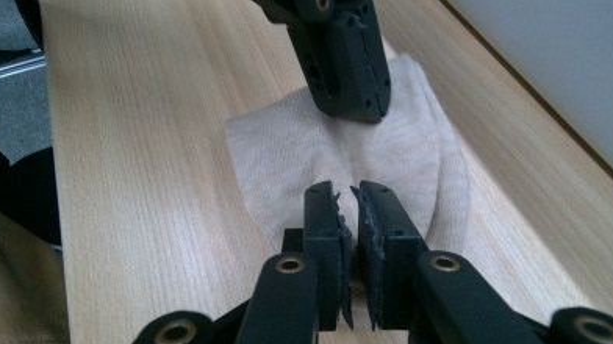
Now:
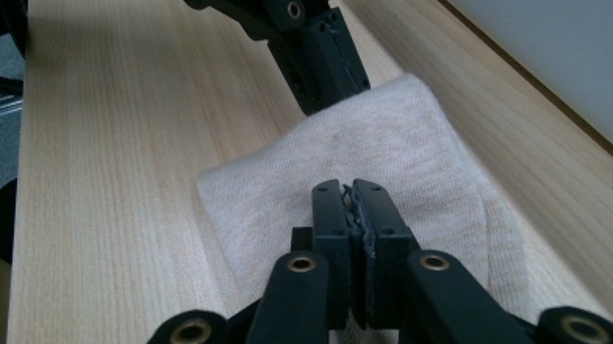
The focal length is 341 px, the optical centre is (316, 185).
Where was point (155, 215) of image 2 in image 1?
[184, 179]
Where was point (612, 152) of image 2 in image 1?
[570, 131]
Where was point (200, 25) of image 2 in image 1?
[211, 7]
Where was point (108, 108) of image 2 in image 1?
[131, 84]
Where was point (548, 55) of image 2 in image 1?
[522, 47]
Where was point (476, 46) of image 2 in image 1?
[462, 35]
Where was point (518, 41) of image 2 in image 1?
[499, 33]
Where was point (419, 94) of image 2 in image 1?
[415, 78]
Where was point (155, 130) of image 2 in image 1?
[177, 105]
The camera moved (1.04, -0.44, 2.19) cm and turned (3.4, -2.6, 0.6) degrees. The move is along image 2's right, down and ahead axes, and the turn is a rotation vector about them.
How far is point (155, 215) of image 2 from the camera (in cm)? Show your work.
Same point in image 1: (184, 179)
Lens distortion: small
With the camera's turn undone = (184, 179) rotated by (-3.4, 2.6, -0.6) degrees = (201, 200)
Parallax in x = 201 - 155 = 46 px
Pixels from centre = 201 - 316 = -115 px
Depth = (focal length * move right - pixels from centre * move ahead) / parallax = (341 * 1.04 - (-115) * 2.19) / 46 = (354.64 - (-251.85)) / 46 = 606.49 / 46 = 13.2 cm
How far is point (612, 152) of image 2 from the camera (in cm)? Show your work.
Same point in image 1: (570, 131)
Lens distortion: small
With the camera's turn undone = (570, 131) rotated by (-3.4, 2.6, -0.6) degrees = (592, 147)
Parallax in x = 592 - 612 = -20 px
Pixels from centre = 592 - 316 = 276 px
Depth = (focal length * move right - pixels from centre * move ahead) / parallax = (341 * 1.04 - 276 * 2.19) / (-20) = (354.64 - 604.44) / (-20) = -249.8 / (-20) = 12.5 cm
